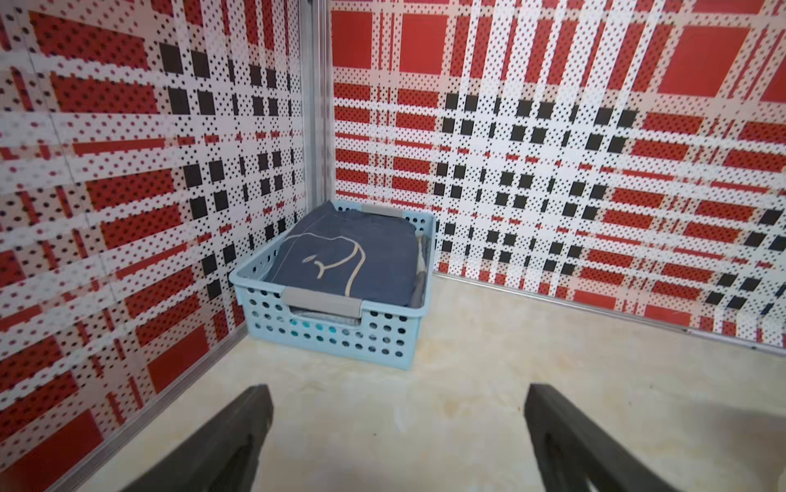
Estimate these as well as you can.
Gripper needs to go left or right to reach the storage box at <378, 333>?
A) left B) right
A)

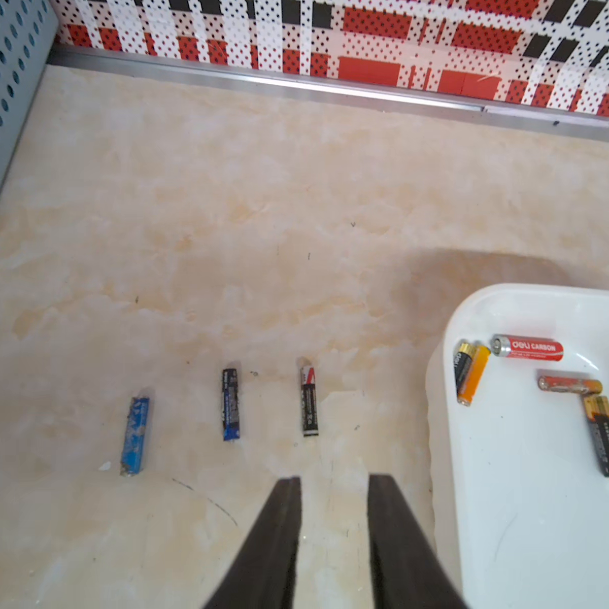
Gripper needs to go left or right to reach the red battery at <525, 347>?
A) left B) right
B)

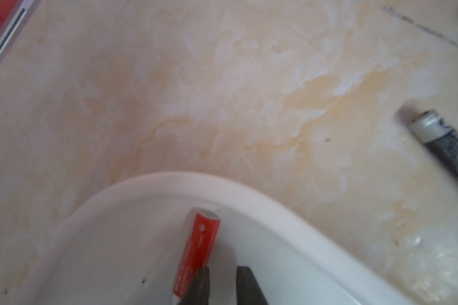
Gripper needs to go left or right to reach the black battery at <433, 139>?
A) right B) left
A)

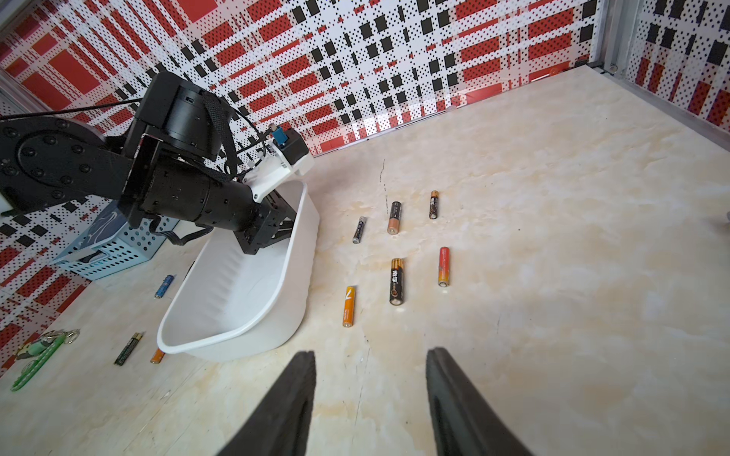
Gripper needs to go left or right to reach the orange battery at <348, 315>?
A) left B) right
A)

